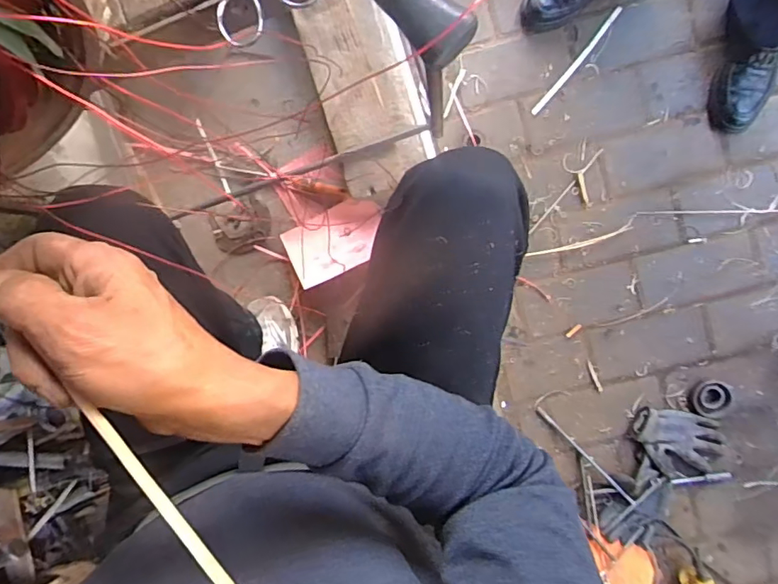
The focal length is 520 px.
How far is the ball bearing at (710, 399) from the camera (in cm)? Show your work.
Edge pixels: (687, 399), (733, 399)
True span ≈ 9.4 cm
Apparent span = 733 - 687 = 46 px
Distance from the camera = focal length * true span / apparent span = 520 * 9.4 / 46 = 106.3 cm
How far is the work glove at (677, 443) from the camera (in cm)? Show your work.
Edge pixels: (630, 436), (723, 436)
True span ≈ 19.0 cm
Apparent span = 723 - 630 = 93 px
Distance from the camera = focal length * true span / apparent span = 520 * 19.0 / 93 = 106.2 cm
